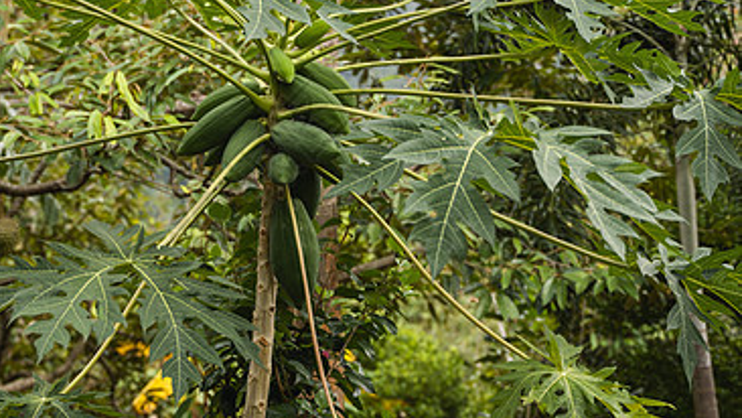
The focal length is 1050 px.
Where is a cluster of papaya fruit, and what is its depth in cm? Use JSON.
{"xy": [280, 155], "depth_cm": 216.1}
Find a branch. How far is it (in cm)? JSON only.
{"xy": [495, 100], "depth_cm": 224.4}
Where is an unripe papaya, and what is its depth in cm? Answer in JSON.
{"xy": [290, 250], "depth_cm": 217.2}
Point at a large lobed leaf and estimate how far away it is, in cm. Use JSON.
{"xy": [100, 291], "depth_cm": 193.6}
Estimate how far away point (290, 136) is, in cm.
215.3
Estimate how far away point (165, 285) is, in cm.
198.4
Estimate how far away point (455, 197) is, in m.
1.82
